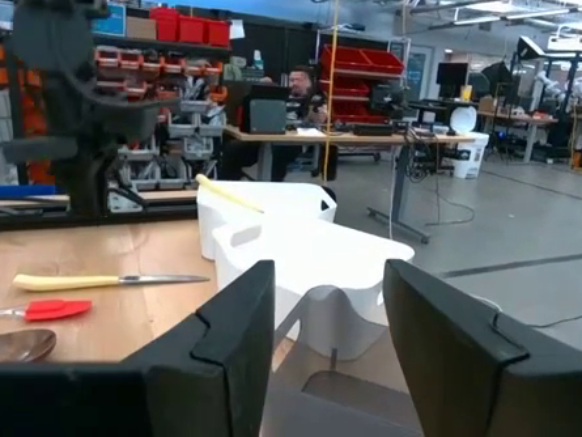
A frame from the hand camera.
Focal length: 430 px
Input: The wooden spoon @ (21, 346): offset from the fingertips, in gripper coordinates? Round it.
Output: Left by 23 cm, then down by 18 cm, then forward by 19 cm
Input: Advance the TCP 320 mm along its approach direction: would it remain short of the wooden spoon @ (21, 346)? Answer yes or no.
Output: No
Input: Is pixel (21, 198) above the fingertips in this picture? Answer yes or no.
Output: Yes
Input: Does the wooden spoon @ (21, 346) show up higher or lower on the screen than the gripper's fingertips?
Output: Lower
